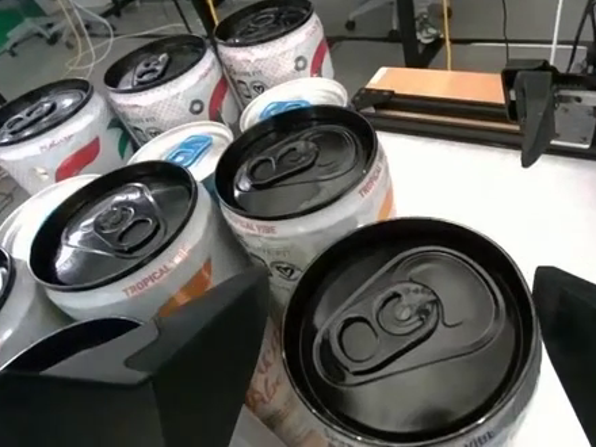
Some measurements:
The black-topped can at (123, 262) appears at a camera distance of 5 inches.
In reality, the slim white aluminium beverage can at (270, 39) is 2 inches wide.
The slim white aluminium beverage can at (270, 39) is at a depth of 8 inches.
